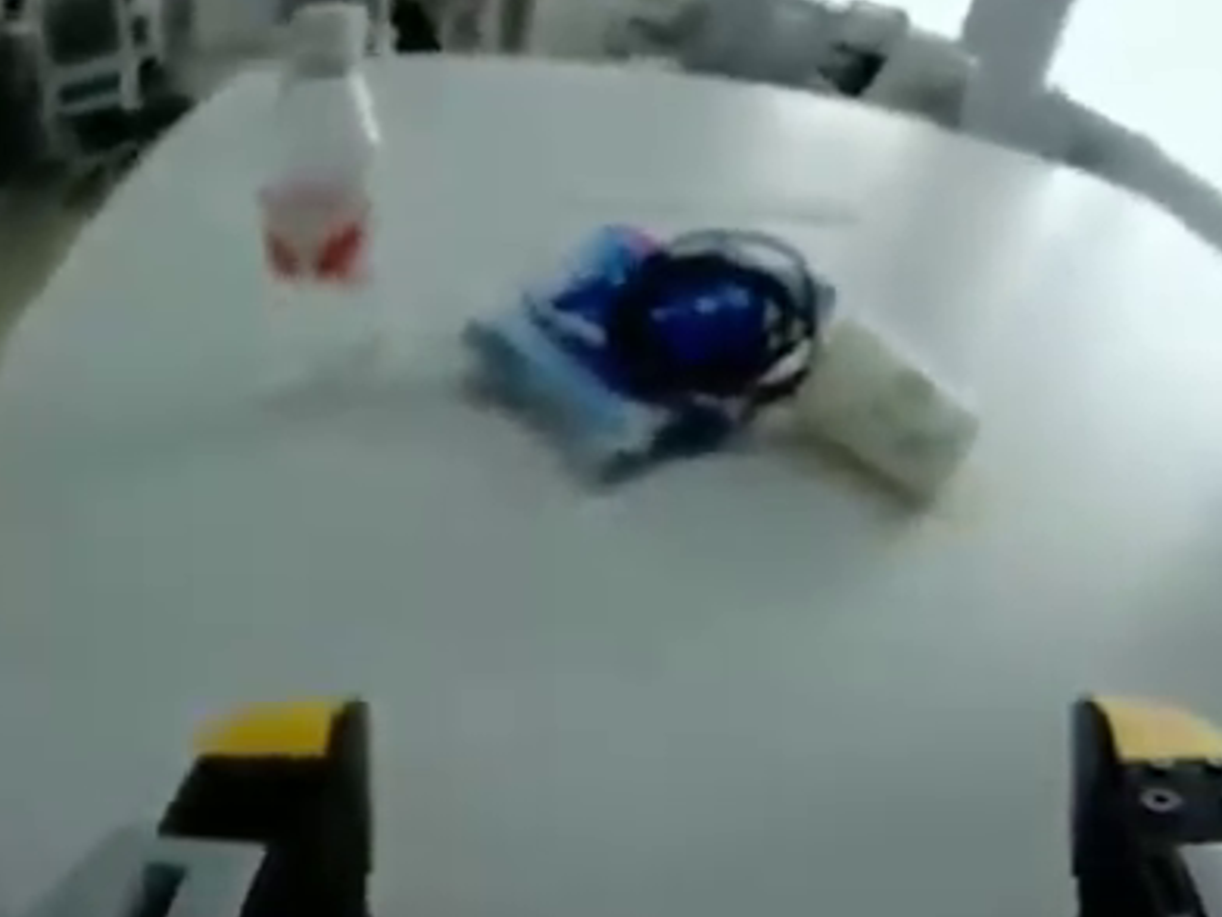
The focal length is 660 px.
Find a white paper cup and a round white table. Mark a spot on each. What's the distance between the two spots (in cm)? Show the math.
White paper cup: at (890, 407), depth ≈ 29.7 cm
Round white table: at (625, 640), depth ≈ 22.6 cm
Difference across the image ≈ 14.2 cm
Depth difference = 29.7 - 22.6 = 7.1 cm
Total distance = √(difference across the image² + depth difference²) = √(14.2² + 7.1²) = 15.9 cm
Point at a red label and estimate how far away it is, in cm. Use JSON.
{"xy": [316, 251], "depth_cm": 22.7}
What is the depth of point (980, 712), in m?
0.235
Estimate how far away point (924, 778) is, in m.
0.209
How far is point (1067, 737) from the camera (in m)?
0.232
